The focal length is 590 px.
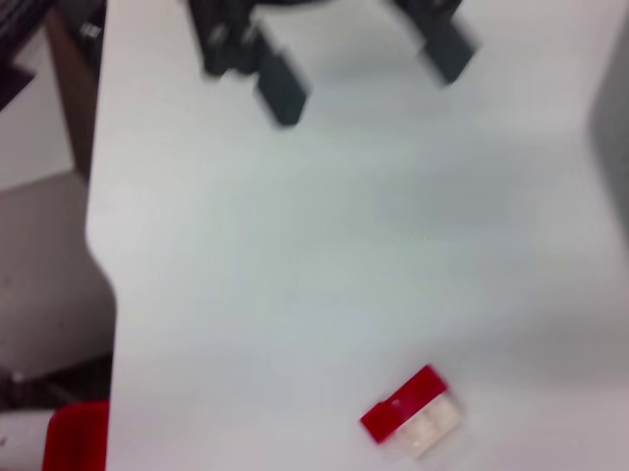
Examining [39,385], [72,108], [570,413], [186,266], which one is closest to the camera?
[570,413]

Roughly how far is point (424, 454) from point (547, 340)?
0.300 feet

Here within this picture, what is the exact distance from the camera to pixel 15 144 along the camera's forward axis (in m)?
0.684

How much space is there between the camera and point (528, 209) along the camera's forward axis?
0.361 meters

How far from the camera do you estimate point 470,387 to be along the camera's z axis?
0.315m

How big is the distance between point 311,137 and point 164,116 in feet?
0.359

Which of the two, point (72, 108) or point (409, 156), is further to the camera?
point (72, 108)

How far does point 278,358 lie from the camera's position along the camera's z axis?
33.3cm

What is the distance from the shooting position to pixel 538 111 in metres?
0.396

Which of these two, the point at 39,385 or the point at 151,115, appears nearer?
the point at 151,115

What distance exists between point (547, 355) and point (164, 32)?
363 mm

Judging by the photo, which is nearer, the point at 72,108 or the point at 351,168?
the point at 351,168

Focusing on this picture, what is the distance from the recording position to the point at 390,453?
303 mm

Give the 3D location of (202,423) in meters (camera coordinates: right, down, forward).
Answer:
(-0.063, 0.099, 0.321)

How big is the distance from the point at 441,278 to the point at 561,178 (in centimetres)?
10.2

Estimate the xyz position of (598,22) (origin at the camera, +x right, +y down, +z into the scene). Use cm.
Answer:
(19.8, -15.6, 42.9)

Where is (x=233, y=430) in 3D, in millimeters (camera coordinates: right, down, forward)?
(-46, 101, 317)

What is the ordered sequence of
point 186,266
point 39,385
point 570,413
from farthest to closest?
1. point 39,385
2. point 186,266
3. point 570,413

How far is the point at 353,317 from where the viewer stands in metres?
0.339

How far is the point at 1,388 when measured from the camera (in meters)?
1.058

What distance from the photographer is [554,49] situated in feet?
1.380

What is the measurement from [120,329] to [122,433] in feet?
0.198

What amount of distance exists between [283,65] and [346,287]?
5.60 inches
